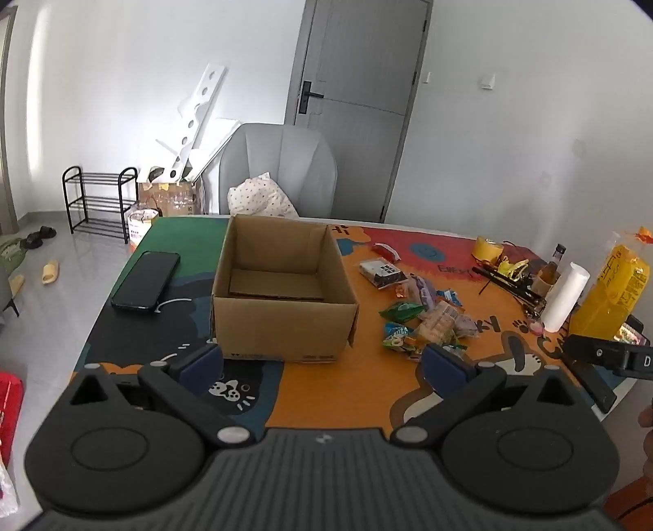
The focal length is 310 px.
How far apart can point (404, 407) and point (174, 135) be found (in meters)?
2.08

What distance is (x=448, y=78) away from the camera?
4.634 feet

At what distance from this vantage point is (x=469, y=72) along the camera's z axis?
3.976ft

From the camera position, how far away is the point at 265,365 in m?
0.35

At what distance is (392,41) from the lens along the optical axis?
1.59m

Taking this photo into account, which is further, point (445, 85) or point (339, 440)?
point (445, 85)

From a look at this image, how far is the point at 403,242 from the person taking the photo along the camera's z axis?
711 millimetres

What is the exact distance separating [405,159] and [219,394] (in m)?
2.06

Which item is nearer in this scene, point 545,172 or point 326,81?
point 545,172

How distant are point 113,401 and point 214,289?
0.775ft

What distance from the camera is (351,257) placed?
1.983 ft

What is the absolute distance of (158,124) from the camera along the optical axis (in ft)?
5.41

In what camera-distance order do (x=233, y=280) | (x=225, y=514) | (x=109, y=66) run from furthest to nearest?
(x=109, y=66), (x=233, y=280), (x=225, y=514)

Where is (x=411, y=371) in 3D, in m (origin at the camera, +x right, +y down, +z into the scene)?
(0.118, 0.128, 0.376)

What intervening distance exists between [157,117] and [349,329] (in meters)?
2.05

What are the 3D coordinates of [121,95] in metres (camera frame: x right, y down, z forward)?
(-1.366, -1.216, 1.467)

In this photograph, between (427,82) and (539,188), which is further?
(427,82)

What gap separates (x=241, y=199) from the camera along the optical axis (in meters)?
1.04

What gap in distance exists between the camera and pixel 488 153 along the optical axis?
45.84 inches

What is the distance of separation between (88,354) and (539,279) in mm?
869

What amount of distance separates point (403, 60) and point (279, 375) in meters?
2.18

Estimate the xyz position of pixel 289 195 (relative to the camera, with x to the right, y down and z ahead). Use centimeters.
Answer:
(-13.2, -32.2, 121.9)

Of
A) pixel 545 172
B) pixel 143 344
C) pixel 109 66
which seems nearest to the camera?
pixel 143 344
